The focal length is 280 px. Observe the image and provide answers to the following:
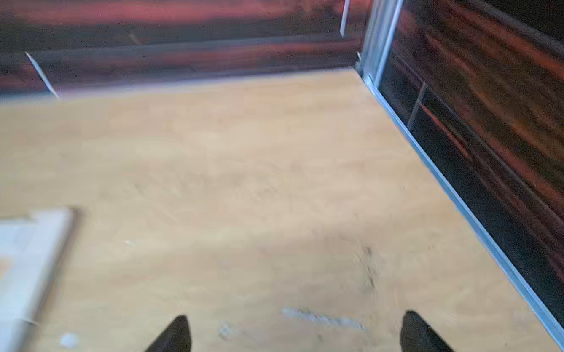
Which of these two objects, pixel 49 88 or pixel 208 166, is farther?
pixel 49 88

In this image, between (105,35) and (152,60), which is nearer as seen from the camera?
(105,35)

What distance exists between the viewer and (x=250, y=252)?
0.258m

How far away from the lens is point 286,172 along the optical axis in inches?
12.83

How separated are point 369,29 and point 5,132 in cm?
53.8

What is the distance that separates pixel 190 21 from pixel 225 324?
0.383 m

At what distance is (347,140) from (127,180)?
265 mm

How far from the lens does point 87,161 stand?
0.322 m

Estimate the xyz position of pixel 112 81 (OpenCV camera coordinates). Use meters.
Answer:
(-0.262, -0.138, 0.442)

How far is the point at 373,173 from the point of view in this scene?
0.336 meters

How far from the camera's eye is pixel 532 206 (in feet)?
0.944

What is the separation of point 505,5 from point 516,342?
0.297m

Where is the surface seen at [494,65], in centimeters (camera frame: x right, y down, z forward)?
(23.5, -11.4, 30.3)

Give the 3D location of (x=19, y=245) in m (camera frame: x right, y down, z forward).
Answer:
(-0.216, 0.053, 0.240)

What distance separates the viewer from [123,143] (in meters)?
0.345

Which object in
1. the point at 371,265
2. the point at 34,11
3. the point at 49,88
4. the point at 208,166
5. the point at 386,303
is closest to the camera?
the point at 386,303

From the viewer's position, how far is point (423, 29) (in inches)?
15.46

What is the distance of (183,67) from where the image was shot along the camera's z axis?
1.492ft

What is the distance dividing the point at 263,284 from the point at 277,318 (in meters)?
0.028

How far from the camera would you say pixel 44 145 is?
337 millimetres

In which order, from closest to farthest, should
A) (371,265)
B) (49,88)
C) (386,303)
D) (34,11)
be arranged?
(386,303)
(371,265)
(34,11)
(49,88)

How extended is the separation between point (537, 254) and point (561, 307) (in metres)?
0.046

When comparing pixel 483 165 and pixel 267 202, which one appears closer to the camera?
pixel 267 202
